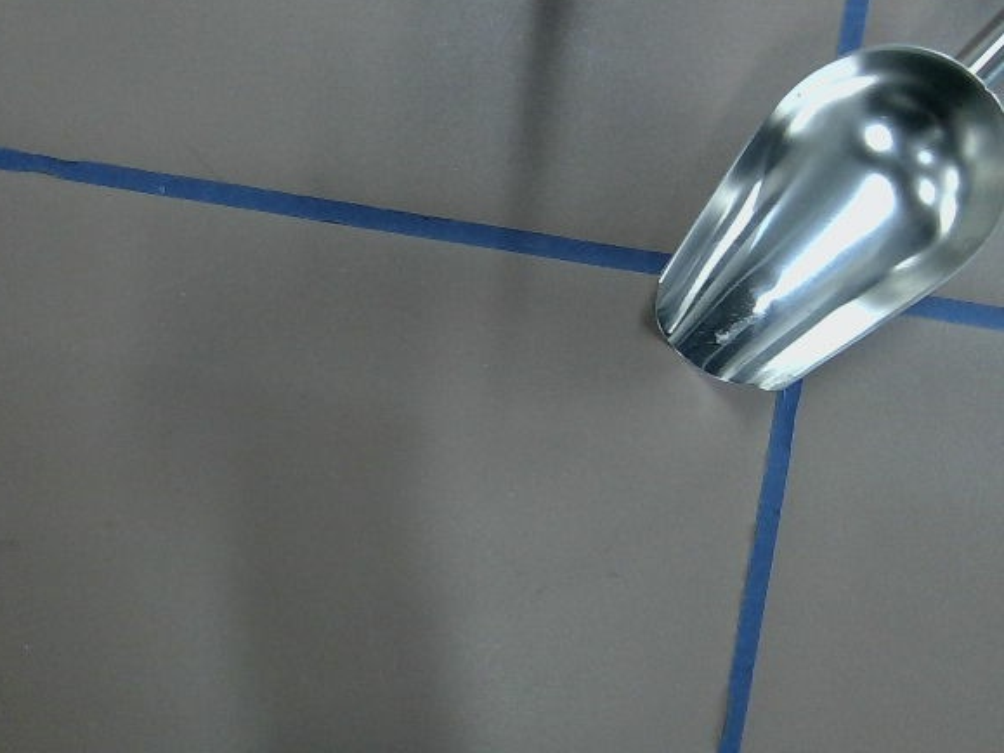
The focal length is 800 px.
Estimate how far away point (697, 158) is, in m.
0.351
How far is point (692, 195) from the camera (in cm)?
35.2
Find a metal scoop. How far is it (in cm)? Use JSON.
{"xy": [862, 193], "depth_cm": 32.4}
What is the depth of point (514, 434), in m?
0.355
